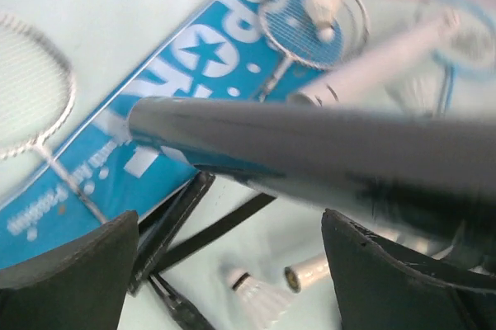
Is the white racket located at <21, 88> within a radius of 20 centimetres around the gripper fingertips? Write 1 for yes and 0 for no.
0
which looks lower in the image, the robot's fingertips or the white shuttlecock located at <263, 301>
the white shuttlecock located at <263, 301>
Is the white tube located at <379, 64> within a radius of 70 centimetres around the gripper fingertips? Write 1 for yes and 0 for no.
1
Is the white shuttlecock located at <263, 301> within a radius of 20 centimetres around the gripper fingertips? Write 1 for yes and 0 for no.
0
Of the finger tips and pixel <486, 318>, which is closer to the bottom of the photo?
pixel <486, 318>
